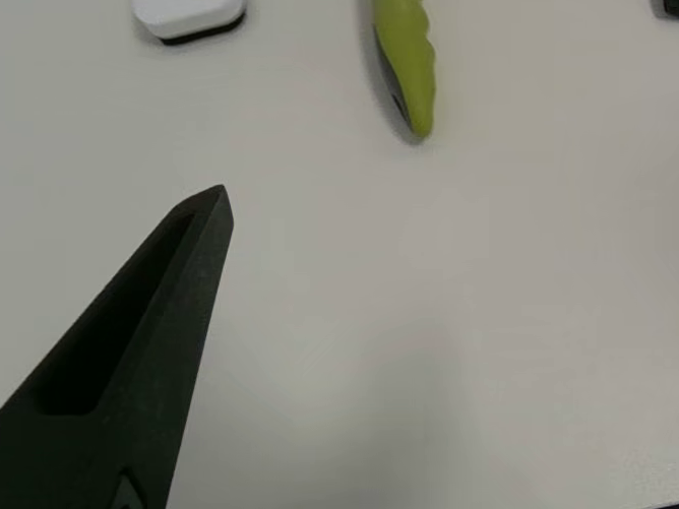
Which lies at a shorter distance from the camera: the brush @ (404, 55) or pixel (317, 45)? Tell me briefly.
The brush @ (404, 55).
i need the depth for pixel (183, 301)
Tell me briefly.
Looks like 0.101 meters.
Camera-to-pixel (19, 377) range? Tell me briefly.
0.330 meters or so.
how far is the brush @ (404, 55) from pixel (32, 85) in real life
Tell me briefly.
About 0.234 meters apart.
